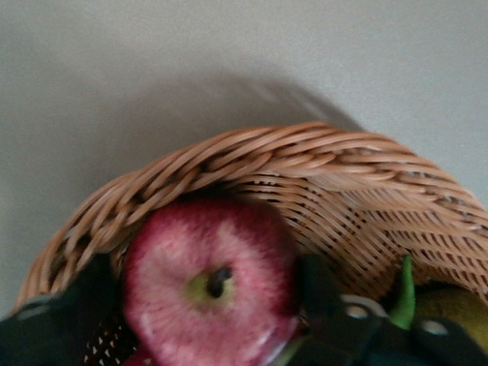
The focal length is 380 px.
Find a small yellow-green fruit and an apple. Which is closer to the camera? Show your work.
Small yellow-green fruit: pixel (458, 305), depth: about 18.8 cm
Apple: pixel (211, 268), depth: about 13.4 cm
Comparison: 13.4 < 18.8
Answer: apple
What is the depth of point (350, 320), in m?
0.105
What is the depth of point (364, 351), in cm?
9.3
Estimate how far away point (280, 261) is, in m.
0.139
